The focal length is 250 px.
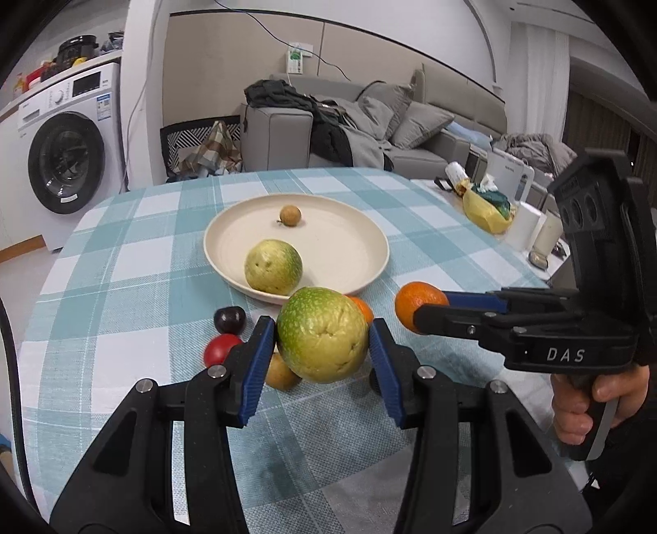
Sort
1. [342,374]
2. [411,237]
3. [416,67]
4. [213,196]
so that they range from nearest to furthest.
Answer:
[342,374], [411,237], [213,196], [416,67]

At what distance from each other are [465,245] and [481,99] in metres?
2.73

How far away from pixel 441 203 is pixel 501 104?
3.12 metres

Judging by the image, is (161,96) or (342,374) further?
(161,96)

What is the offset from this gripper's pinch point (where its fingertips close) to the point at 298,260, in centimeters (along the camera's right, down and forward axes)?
(-1.8, -3.3, 7.5)

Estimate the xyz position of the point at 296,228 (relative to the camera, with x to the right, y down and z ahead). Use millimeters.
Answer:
(-31, -37, 313)

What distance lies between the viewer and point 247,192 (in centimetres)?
39.9

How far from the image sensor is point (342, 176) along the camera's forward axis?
1.651ft

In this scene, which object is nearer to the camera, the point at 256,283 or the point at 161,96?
the point at 256,283

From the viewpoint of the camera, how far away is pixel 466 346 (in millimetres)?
195

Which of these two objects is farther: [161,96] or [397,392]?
[161,96]

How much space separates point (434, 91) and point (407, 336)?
7.258ft

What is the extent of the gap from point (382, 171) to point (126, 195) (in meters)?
0.56

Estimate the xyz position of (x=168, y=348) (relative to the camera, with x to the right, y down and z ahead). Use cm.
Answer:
(-11.9, 7.1, 16.2)

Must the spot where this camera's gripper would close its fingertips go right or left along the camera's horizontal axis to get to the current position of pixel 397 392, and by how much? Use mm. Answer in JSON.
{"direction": "right", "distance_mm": 26}

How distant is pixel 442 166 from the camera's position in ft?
4.45

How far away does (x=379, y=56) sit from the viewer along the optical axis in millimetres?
1422

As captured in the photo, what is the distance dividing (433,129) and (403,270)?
1.45 m

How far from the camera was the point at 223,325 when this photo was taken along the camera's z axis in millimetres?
171

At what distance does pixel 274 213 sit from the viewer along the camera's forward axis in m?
0.32

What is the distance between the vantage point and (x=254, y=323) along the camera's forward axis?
0.644 ft

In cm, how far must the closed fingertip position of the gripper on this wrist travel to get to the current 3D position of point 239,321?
7.6

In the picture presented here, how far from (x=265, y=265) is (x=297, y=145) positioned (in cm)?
88.8

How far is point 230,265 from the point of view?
0.791 feet

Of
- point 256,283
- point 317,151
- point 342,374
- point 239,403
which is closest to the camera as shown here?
point 239,403

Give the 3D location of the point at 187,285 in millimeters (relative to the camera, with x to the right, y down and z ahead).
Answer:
(-128, 27, 218)

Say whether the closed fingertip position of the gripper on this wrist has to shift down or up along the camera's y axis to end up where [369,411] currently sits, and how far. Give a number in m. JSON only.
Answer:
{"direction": "down", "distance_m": 0.070}
